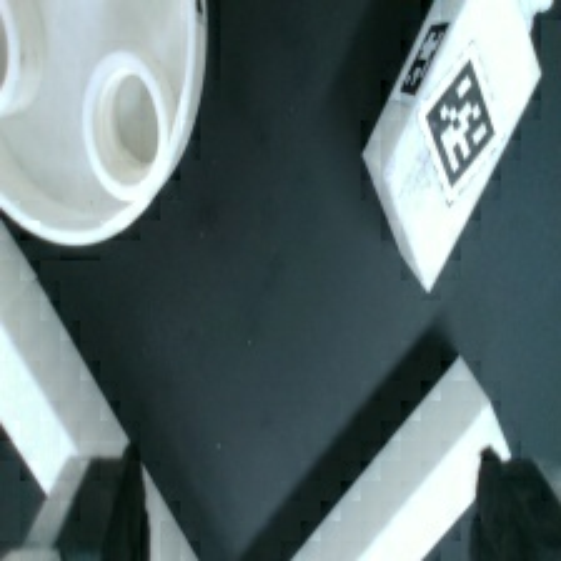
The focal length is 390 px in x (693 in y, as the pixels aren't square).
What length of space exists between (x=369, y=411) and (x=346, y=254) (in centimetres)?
5.1

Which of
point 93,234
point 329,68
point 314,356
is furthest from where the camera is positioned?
point 314,356

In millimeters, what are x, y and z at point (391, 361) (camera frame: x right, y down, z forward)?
(56, 25, 207)

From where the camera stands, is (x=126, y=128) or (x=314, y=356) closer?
(x=126, y=128)

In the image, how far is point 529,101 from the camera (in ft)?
0.619

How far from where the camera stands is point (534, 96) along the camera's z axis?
0.188 meters

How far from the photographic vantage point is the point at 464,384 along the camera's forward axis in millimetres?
195

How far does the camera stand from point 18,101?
0.522ft

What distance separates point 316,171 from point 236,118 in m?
0.040

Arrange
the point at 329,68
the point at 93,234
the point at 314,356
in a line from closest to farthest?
the point at 93,234
the point at 329,68
the point at 314,356

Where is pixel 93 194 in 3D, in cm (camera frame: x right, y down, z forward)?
(-8.6, -2.1, 17.8)

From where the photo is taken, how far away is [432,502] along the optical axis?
0.186m

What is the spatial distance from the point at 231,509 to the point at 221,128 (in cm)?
11.5

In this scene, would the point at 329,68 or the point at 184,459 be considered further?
the point at 184,459

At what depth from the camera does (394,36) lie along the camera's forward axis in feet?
0.593

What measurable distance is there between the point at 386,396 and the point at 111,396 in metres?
0.143

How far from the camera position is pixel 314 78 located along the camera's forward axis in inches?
7.18

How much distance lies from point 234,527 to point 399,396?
3.88 inches

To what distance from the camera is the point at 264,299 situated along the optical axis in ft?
0.651

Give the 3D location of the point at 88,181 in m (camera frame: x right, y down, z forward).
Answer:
(-0.088, -0.024, 0.179)

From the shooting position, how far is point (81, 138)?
0.177 metres

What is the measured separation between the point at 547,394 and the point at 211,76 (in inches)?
7.80
